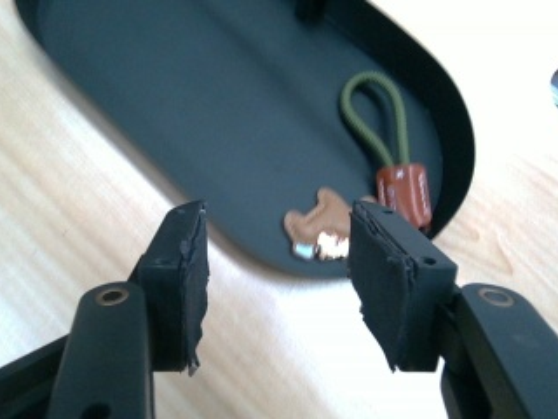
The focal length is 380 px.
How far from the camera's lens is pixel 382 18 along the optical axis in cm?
23.2

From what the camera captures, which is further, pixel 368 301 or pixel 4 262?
pixel 4 262

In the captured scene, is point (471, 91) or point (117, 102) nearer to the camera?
point (117, 102)

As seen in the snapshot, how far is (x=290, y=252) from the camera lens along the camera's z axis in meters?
0.213

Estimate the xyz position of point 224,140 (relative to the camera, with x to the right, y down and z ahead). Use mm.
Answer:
(-33, -41, 225)

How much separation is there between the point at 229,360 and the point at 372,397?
76 mm

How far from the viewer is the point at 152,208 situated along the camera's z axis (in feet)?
0.689

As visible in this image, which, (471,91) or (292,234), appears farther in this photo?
(471,91)

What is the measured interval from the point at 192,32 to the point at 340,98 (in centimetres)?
10.5

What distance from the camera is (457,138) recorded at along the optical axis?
0.223 m

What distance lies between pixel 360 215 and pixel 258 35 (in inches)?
7.48

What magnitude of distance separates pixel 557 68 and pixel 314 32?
0.528 feet

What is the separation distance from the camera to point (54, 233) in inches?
7.89

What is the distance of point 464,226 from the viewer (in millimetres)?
229

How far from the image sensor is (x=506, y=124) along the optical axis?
9.79 inches

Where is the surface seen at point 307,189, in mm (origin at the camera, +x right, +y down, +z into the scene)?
(16, -12, 223)

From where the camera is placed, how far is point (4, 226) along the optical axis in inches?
7.80

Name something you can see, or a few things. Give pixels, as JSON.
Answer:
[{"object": "keyring", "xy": [407, 192]}]
